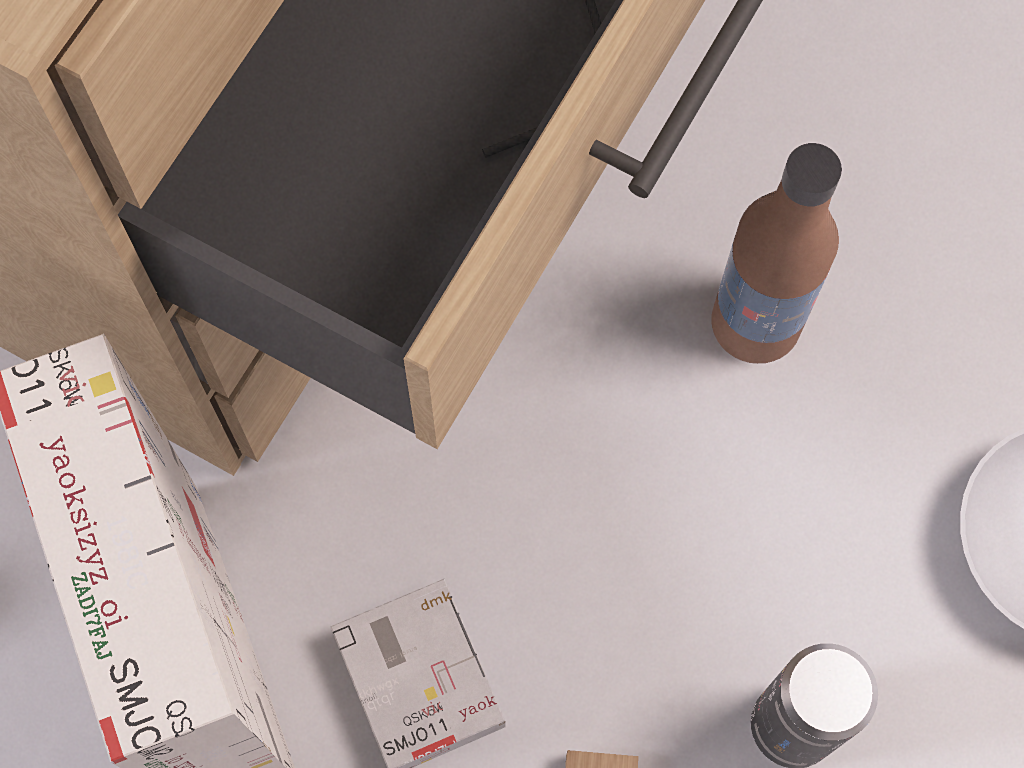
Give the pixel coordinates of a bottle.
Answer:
[779,260]

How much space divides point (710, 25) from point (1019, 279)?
27.7cm

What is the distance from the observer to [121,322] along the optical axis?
0.921 meters

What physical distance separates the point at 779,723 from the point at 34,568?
47.4cm

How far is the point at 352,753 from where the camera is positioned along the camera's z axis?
42.85 inches

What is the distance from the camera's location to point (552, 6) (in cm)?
95.0

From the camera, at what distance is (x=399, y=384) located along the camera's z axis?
2.660 ft

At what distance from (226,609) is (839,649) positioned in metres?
0.342

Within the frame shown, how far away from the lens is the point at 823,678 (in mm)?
970

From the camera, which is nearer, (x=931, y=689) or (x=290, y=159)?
(x=290, y=159)

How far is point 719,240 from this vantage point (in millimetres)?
1200

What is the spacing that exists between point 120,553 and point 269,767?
0.205 metres

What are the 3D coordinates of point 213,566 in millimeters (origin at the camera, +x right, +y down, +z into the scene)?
(-172, 105, 1030)

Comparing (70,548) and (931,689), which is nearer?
(70,548)

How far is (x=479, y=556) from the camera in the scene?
1.128 m

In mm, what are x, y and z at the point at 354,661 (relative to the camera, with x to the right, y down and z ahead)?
(-95, 168, 1078)

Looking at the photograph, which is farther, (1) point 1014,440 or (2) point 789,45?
(2) point 789,45

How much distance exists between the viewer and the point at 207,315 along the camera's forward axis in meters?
0.882
